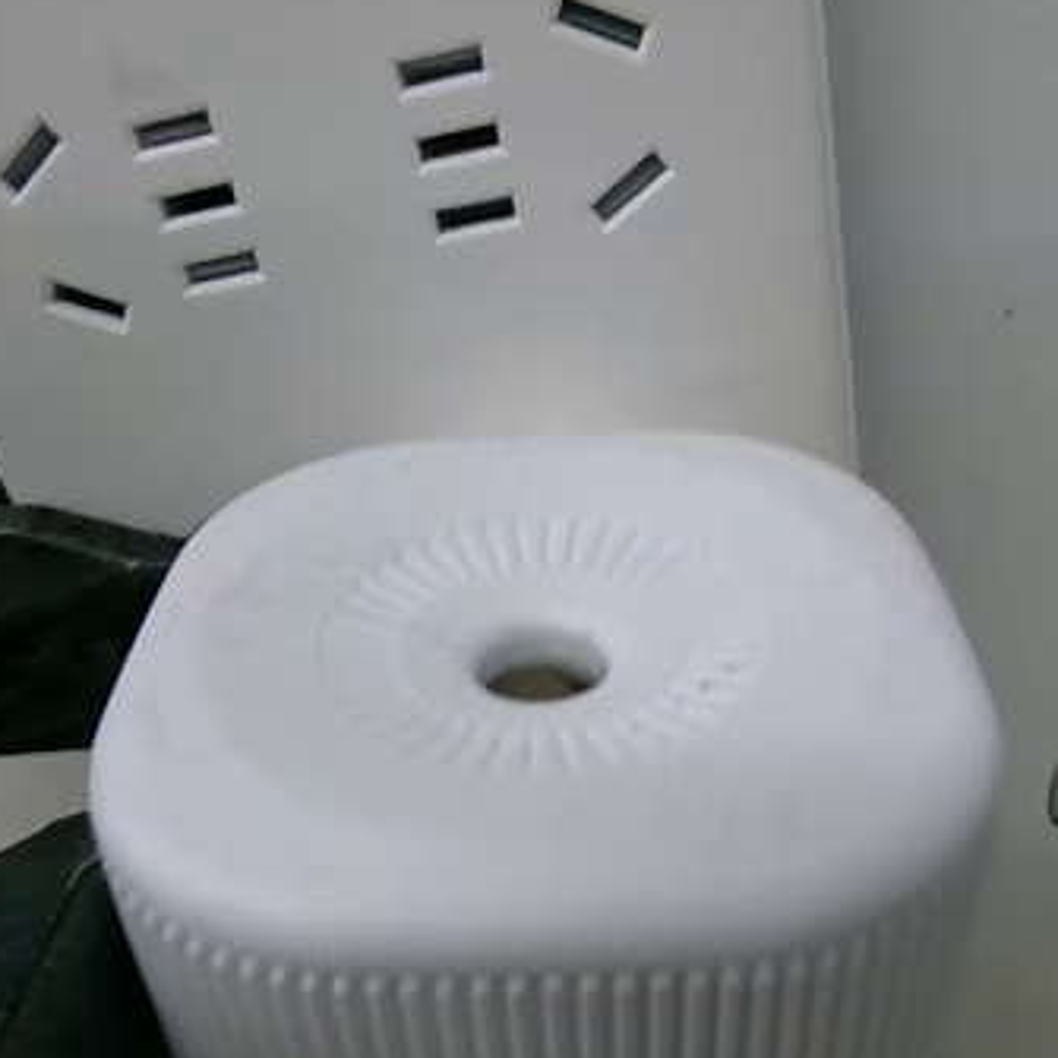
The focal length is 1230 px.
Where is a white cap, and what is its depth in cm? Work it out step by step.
Position in the image: (554, 990)
Edge pixels: (112, 879), (971, 879)
Size in pixels = 971 − 112 = 859 px
True size ≈ 4.9 cm
Distance from the camera = focal length × true size / size in pixels = 1230 × 4.9 / 859 = 7.0 cm
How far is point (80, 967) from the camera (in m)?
0.07
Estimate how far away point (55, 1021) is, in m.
0.07
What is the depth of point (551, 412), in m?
0.12
